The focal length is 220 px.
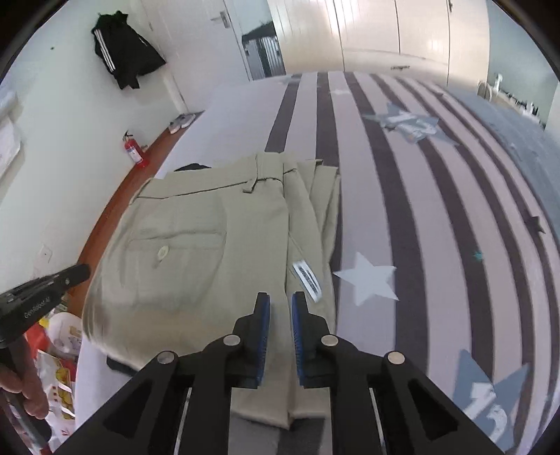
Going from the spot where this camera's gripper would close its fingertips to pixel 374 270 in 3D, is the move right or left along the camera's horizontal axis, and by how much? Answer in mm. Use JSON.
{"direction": "right", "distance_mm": 101}

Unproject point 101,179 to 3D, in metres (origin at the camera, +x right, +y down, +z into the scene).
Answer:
(-1.301, -0.466, 1.135)

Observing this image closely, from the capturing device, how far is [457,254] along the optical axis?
0.654 feet

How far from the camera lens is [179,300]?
15.0 cm

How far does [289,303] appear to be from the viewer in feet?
0.442

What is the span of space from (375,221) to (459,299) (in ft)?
0.472

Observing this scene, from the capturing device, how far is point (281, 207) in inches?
7.09

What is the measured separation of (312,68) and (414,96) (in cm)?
91.1

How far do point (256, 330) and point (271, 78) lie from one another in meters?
0.927

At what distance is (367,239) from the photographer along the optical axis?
240 mm

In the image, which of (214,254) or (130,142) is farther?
(130,142)

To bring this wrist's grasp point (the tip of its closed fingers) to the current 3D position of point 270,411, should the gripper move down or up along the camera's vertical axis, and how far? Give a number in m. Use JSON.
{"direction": "down", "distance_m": 0.073}

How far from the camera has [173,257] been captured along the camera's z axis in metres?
0.172

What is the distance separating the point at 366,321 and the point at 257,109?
0.569 m

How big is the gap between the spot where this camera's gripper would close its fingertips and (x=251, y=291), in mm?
24

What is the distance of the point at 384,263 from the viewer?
0.220 metres

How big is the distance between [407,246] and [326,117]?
34.4 centimetres

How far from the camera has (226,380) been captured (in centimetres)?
5.8

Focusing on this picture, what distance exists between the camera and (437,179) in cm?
26.6

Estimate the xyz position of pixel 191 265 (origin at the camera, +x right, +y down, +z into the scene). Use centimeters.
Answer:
(-7.1, 1.8, 16.3)

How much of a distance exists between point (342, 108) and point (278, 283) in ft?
1.560

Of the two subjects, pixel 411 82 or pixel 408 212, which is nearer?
pixel 408 212

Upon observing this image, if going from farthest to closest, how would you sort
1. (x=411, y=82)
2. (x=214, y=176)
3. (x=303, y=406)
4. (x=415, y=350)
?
1. (x=411, y=82)
2. (x=214, y=176)
3. (x=415, y=350)
4. (x=303, y=406)

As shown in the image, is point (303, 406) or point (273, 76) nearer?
point (303, 406)

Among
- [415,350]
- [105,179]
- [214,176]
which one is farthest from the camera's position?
[105,179]

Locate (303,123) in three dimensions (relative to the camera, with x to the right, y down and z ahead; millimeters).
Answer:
(51, -260, 416)

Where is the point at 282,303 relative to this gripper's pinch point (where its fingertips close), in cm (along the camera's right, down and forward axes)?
(0.1, 0.2, 0.5)
